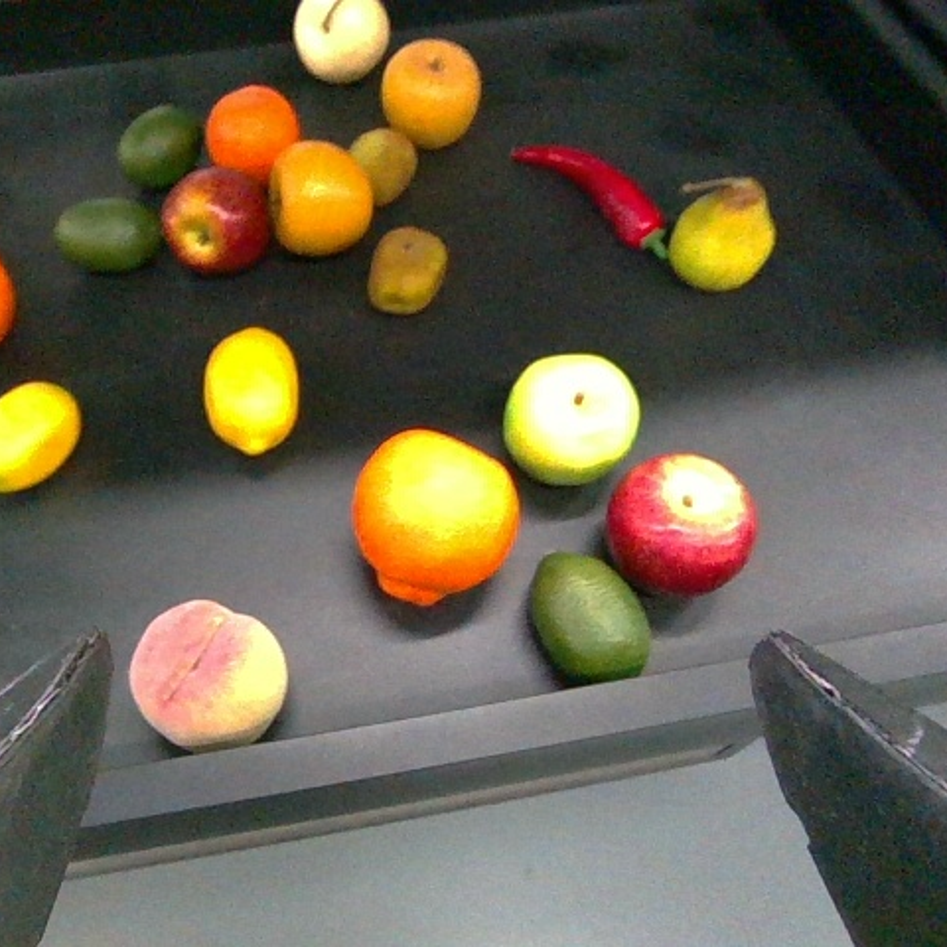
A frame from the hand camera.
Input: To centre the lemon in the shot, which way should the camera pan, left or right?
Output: Left.
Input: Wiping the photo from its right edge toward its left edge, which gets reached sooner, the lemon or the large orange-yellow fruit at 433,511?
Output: The large orange-yellow fruit.
